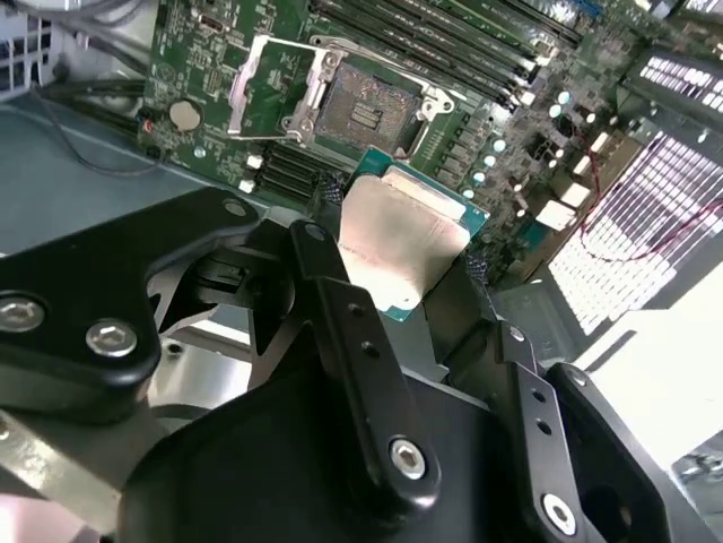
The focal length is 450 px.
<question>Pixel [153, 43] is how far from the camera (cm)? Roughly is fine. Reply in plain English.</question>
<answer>That's 28 cm.</answer>
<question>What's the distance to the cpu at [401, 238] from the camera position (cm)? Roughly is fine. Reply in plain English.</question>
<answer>That's 15 cm.</answer>
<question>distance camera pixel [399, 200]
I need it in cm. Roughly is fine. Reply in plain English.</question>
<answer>I'd say 14 cm.</answer>
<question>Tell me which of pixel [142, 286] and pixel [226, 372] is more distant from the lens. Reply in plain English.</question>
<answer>It would be pixel [226, 372].</answer>
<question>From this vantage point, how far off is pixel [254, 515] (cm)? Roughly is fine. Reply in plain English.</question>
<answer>Estimated at 5 cm.</answer>
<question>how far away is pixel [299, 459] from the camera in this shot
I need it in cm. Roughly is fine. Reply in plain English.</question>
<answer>Depth: 6 cm.</answer>
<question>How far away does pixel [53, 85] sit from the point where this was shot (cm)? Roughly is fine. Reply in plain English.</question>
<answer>It's 30 cm away.</answer>
